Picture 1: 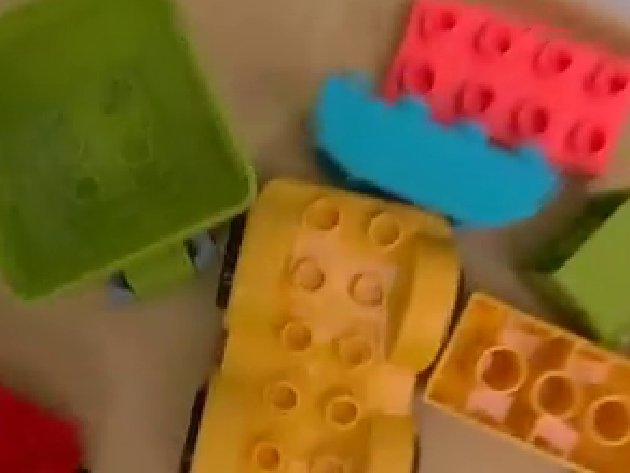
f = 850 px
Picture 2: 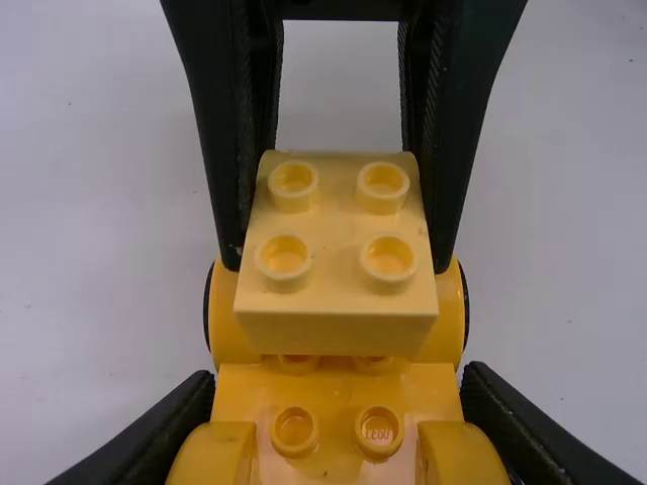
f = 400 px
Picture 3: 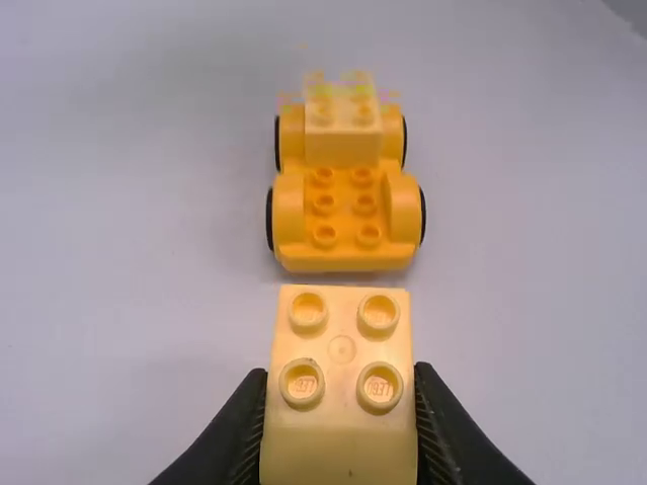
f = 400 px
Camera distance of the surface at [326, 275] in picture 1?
That's 22.0 cm.

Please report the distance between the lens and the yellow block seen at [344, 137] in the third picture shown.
Somewhere near 16.0 cm.

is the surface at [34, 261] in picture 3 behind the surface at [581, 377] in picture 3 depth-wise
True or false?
True.

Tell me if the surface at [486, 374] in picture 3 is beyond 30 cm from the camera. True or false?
False.

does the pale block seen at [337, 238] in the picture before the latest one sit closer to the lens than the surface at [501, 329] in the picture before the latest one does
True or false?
True.

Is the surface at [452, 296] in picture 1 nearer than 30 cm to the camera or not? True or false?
True.

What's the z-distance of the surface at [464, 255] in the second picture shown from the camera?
The camera is 13.0 cm from the surface at [464, 255] in the second picture shown.

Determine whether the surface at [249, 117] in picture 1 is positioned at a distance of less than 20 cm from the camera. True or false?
False.

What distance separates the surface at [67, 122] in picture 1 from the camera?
21.2 cm from the camera.

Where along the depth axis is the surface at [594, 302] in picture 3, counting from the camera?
Estimated at 15.6 cm.

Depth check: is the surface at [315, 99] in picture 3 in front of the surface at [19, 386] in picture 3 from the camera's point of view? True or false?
False.

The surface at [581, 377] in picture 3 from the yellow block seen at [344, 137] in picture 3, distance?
12.6 cm

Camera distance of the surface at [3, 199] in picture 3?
Roughly 18.7 cm from the viewpoint.

